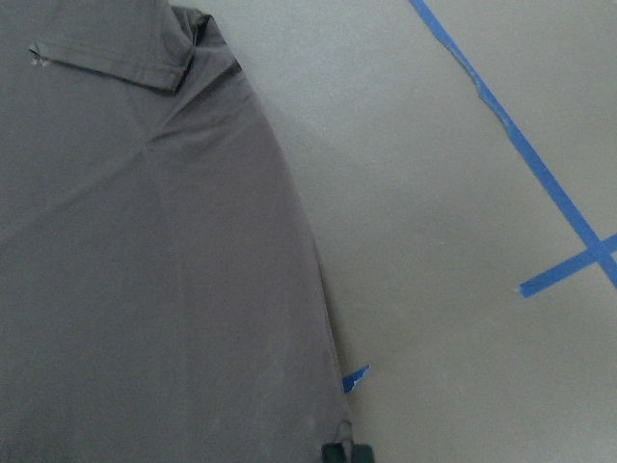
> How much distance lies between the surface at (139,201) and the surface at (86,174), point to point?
about 5.8 cm
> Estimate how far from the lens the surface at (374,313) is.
about 31.7 cm
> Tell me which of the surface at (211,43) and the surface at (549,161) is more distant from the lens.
the surface at (211,43)
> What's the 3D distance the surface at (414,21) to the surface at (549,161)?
about 15.7 cm
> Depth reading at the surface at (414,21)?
about 36.7 cm
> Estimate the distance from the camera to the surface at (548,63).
about 33.5 cm
